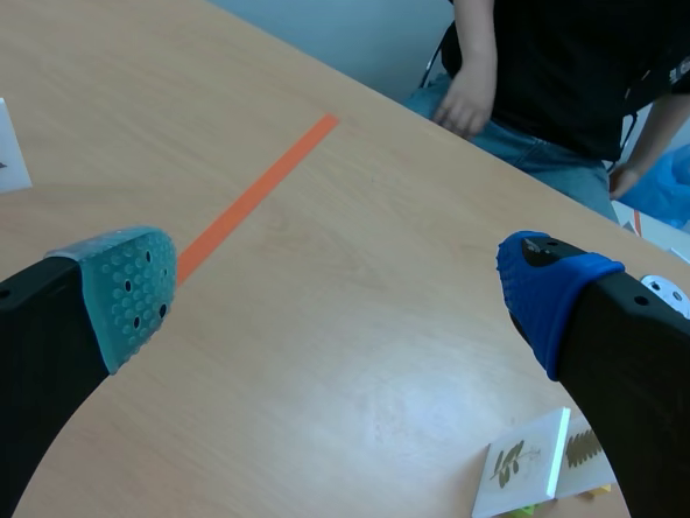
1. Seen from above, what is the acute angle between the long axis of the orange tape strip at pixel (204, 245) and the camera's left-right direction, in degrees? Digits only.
62
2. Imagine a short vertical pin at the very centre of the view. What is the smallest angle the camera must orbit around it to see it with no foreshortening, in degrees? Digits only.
53
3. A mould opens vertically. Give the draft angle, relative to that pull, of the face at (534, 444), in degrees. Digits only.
4
